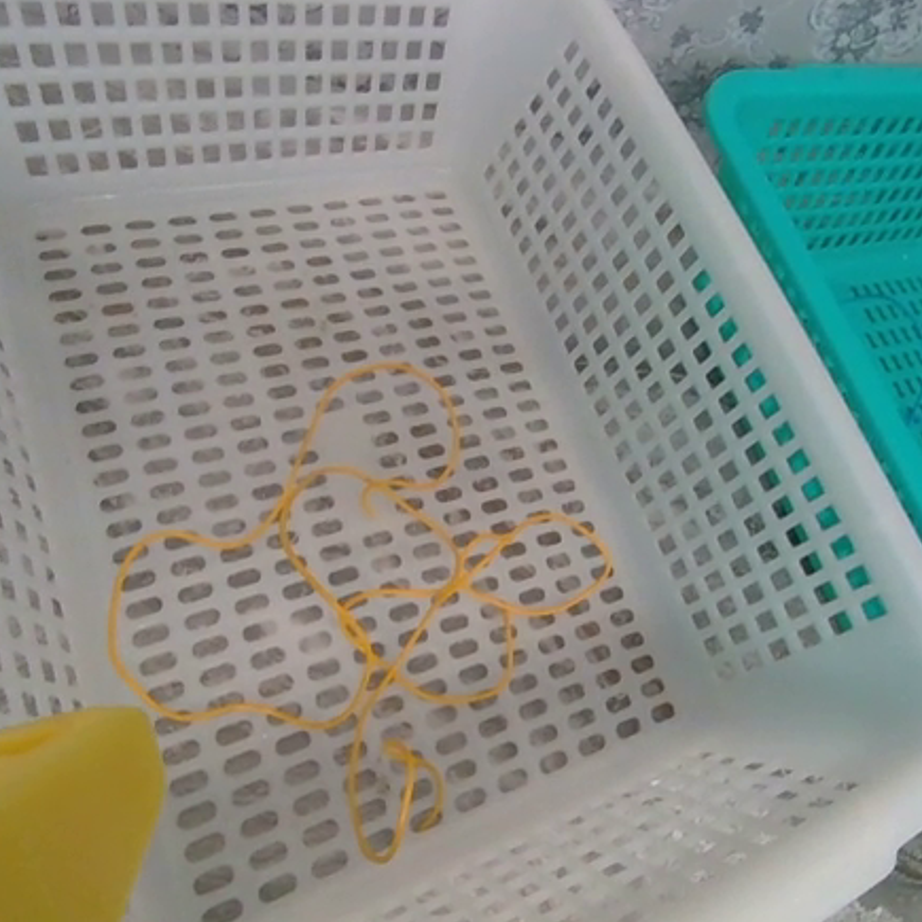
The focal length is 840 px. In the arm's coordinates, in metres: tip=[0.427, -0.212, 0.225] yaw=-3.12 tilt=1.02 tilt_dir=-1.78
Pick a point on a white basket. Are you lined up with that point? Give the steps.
White basket: pixel (198, 174)
Where the gripper would land if it went straight down: (346, 864)
Offset right in the image ~ -0.095 m
Offset up in the image ~ 0.247 m
Image right, in the arm's axes = (cos(yaw), sin(yaw)) = (cos(-3.12), sin(-3.12)) = (-1.000, -0.022)
Image up, in the arm's axes = (-sin(yaw), cos(yaw)) = (0.022, -1.000)
Move = offset right * image right + offset up * image up = -0.095 * (-1.000, -0.022) + 0.247 * (0.022, -1.000) = (0.100, -0.245) m
Goal = tip + move = (0.427, -0.212) + (0.100, -0.245) = (0.527, -0.457) m
Distance to move = sqrt(0.100**2 + (-0.245)**2) = 0.265 m
Lined up (within 0.02 m)? 0.265 >= 0.02, so no
